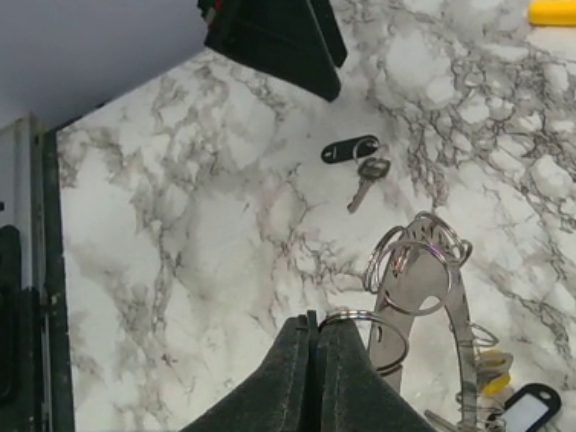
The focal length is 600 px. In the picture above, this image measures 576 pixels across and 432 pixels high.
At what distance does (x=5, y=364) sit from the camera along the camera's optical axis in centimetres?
47.2

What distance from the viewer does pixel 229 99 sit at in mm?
598

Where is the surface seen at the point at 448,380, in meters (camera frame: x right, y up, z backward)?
(0.091, -0.094, -0.328)

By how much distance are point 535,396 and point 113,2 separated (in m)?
0.596

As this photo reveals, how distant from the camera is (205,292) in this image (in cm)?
44.8

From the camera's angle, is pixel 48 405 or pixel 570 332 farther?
pixel 48 405

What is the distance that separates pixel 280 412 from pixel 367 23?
1.822ft

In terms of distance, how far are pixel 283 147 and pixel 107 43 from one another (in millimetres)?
306

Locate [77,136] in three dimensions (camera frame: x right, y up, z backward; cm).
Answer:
(-22.3, 8.4, -67.0)

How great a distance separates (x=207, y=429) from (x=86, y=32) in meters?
0.693

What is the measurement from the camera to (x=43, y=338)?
0.495m

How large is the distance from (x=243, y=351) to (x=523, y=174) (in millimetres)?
224

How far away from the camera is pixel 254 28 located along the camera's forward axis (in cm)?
36.4

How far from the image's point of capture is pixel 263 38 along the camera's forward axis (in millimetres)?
367

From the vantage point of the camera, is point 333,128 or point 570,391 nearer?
point 570,391

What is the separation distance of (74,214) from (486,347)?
0.406 meters

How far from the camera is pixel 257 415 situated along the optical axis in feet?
0.276

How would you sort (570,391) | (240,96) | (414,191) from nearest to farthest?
(570,391) → (414,191) → (240,96)

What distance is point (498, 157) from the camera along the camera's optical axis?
1.368 feet

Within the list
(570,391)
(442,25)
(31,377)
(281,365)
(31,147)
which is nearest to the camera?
(281,365)

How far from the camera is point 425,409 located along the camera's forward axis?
12.72 inches

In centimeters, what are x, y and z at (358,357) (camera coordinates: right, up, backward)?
(1.3, -2.6, -10.9)

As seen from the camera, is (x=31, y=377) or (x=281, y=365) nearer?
(x=281, y=365)
